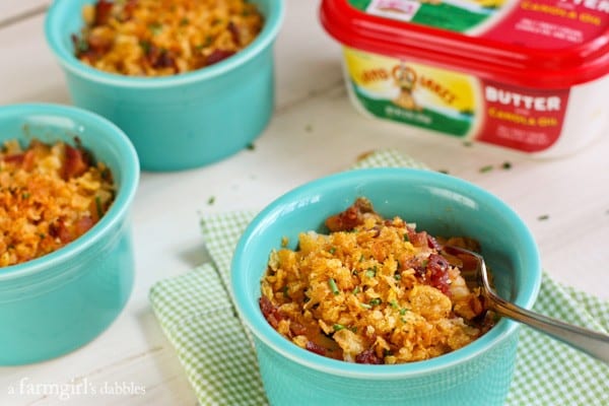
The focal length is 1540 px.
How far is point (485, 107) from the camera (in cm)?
58.7
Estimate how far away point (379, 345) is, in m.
0.468
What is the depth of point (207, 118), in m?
0.599
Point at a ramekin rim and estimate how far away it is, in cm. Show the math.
Position in the image: (401, 368)
Edges: (237, 305), (538, 283)
Size in the image = √((538 − 237)² + (305 − 283)²) = 302 px
Physical size ≈ 8.9 cm
Depth = focal length × physical size ÷ size in the image = 1540 × 8.9 ÷ 302 = 45.4 cm
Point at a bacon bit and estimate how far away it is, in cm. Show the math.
Position in the image: (349, 216)
Edges: (328, 228), (370, 203)
Size in the image = √((370 − 328)² + (228 − 203)²) = 49 px
Physical size ≈ 1.7 cm
Depth = focal length × physical size ÷ size in the image = 1540 × 1.7 ÷ 49 = 53.4 cm
